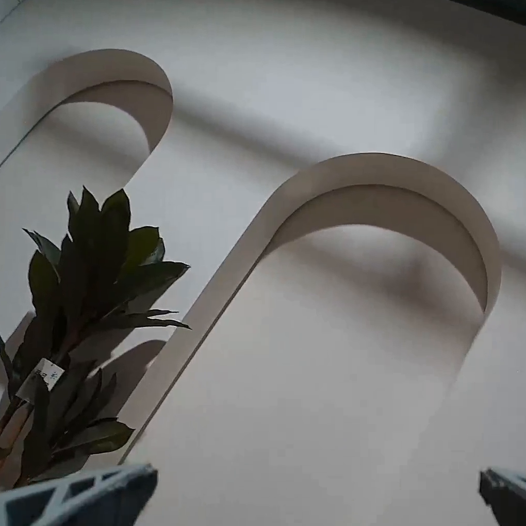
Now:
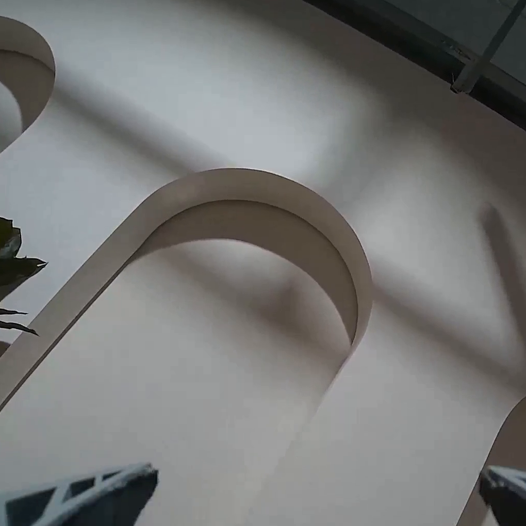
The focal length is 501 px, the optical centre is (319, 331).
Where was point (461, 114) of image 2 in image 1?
out of view
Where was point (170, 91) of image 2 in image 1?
[279, 92]
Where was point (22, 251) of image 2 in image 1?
[167, 258]
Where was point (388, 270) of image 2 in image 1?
[515, 234]
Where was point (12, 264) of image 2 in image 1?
[161, 268]
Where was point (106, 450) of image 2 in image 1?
[257, 433]
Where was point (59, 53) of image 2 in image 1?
[172, 74]
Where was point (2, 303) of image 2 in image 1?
[156, 304]
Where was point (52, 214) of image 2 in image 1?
[188, 222]
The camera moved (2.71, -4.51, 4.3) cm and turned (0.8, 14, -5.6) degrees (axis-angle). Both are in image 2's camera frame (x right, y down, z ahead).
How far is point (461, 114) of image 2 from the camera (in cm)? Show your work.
In image 1: out of view, so can't triangulate
Estimated depth ≈ 188.0 cm
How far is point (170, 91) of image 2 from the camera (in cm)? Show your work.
In image 1: (279, 92)
Lens distortion: too large to triangulate
Estimated depth ≈ 167.2 cm
